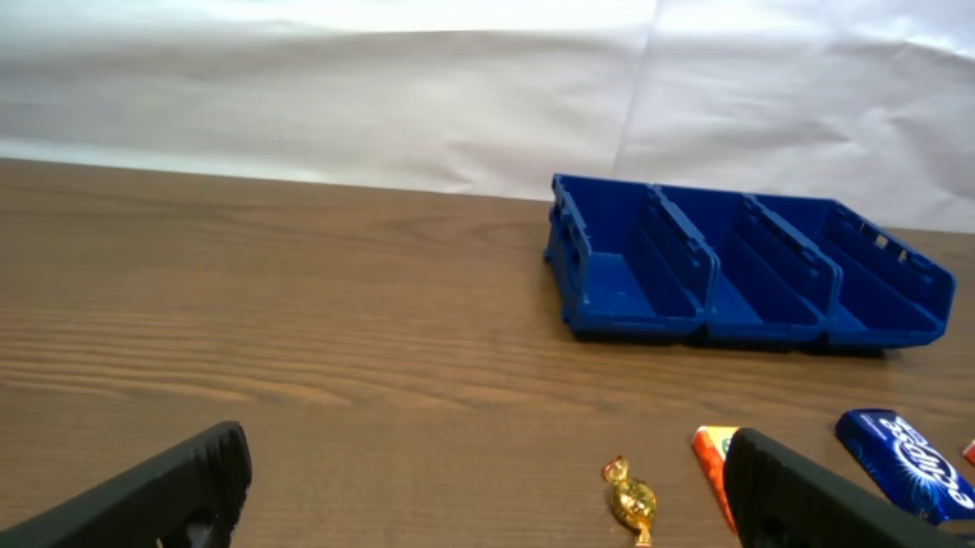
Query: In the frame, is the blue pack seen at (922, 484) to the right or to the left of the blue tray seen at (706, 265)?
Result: right
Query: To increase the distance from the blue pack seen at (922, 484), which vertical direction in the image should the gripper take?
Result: up
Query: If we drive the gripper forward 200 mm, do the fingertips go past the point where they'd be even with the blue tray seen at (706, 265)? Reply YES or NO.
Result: NO
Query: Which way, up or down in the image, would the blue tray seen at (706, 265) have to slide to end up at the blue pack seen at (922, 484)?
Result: down
